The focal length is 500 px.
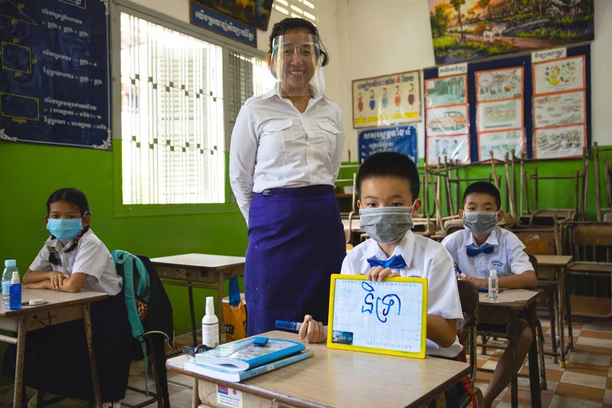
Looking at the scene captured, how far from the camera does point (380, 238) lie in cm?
155

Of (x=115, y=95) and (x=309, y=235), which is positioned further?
(x=115, y=95)

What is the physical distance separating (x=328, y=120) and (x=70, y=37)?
2489 millimetres

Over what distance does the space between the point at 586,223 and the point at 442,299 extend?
416 centimetres

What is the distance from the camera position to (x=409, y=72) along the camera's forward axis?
6.64 meters

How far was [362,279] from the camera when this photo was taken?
4.39 feet

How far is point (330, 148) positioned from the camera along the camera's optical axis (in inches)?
83.5

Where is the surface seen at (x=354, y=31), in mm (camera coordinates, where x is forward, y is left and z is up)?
(7107, -684, 2446)

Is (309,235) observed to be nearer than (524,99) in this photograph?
Yes

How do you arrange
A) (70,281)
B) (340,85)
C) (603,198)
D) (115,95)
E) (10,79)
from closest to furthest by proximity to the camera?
(70,281) → (10,79) → (115,95) → (603,198) → (340,85)

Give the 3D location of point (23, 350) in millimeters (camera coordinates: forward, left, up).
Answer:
(2222, 1257, -649)

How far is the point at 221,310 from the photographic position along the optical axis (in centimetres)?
353

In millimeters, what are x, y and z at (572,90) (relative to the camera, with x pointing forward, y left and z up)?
(5650, -3004, 1275)

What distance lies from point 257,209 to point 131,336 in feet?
3.90

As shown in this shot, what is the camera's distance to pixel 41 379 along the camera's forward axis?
2.57 metres

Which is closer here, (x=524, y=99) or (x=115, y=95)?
(x=115, y=95)

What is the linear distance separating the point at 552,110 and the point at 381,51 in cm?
234

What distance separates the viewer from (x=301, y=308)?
194 centimetres

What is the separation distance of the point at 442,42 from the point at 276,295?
17.5 ft

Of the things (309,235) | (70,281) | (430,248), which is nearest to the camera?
(430,248)

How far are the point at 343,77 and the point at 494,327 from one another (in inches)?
203

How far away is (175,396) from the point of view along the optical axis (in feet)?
10.3

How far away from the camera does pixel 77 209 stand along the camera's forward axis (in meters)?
2.77
